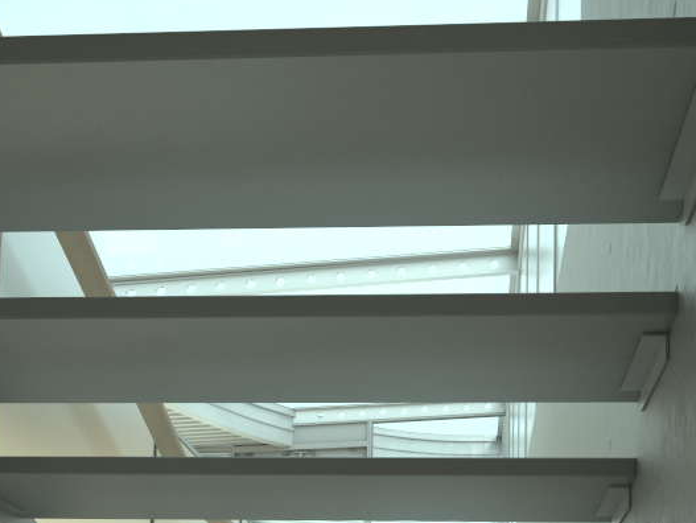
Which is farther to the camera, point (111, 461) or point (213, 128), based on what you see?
point (111, 461)

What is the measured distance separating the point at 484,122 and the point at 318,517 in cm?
134

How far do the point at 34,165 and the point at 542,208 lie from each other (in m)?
0.81

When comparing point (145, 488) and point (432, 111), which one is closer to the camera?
point (432, 111)

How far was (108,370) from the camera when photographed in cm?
229

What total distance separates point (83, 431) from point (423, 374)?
159 cm

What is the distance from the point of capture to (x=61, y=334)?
83.2 inches

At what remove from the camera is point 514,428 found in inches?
478

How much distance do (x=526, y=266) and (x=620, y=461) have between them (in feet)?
25.0

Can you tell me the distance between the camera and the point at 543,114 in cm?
171

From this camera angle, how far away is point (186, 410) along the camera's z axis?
14253mm

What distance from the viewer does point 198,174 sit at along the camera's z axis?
1.90 m

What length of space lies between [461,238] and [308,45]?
31.5 ft

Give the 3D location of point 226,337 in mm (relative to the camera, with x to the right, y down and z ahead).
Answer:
(-220, 135, 2095)

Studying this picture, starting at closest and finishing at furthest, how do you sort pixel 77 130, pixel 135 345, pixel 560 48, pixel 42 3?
pixel 560 48 → pixel 77 130 → pixel 135 345 → pixel 42 3

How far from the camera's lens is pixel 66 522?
3.26 meters

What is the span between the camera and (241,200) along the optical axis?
197 centimetres

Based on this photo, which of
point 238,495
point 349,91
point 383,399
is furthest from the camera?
point 238,495

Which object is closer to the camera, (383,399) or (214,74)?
(214,74)

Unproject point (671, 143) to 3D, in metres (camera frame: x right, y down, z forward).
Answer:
(0.47, -0.16, 1.76)

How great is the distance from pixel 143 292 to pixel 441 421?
584cm

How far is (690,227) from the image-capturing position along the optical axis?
1858 mm

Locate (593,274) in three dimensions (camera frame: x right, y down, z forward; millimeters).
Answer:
(723, 37, 3439)
